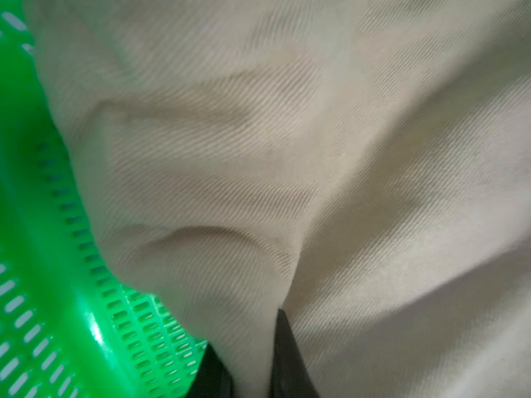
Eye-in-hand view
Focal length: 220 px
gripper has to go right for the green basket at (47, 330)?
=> no
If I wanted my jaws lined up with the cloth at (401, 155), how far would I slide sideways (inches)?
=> Should be 2.3 inches to the right.
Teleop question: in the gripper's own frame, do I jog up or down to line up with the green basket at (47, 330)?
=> Move down.
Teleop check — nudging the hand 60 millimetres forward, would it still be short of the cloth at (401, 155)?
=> no
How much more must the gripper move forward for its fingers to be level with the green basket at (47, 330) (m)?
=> Approximately 0.012 metres.
